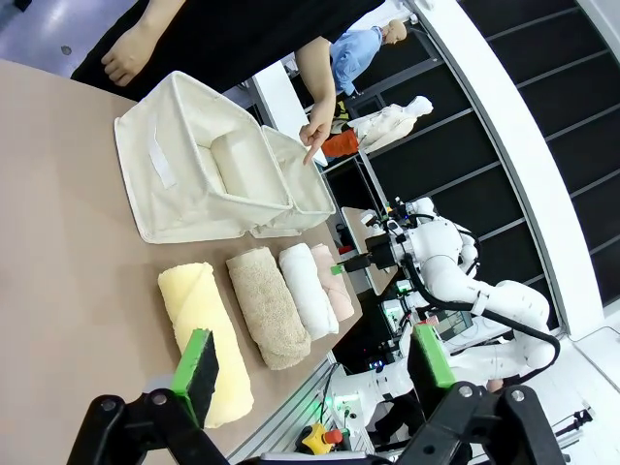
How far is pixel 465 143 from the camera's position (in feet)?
12.826

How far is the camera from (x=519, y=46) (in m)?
3.253

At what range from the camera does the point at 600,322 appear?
122.09 inches

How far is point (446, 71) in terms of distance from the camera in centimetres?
381.8

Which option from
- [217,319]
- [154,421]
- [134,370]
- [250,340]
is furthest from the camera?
[250,340]

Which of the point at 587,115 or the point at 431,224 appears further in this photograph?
the point at 587,115

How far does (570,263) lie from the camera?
3.265m

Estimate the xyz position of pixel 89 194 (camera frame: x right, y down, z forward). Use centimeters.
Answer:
(-28.5, -5.1, 39.3)

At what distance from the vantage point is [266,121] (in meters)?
1.291

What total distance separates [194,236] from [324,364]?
2.434 ft

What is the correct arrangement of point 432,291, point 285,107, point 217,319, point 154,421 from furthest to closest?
point 285,107 → point 432,291 → point 217,319 → point 154,421

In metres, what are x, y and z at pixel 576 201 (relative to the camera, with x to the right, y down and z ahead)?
(3.051, -0.373, 3.202)

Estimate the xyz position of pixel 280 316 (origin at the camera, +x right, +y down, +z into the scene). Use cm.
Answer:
(-4.8, 13.8, 56.6)

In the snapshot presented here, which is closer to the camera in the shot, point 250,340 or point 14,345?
point 14,345

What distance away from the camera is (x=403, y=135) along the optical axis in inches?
127.72

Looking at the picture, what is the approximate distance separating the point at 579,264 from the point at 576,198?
77.2 cm

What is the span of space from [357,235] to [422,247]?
1441 millimetres

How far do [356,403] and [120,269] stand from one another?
87.7 cm

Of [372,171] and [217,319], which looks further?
[372,171]

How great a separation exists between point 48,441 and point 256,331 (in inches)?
15.04

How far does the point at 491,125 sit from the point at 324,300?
3.757 metres

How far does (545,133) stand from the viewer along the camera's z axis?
3273mm

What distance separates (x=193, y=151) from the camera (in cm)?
42.1
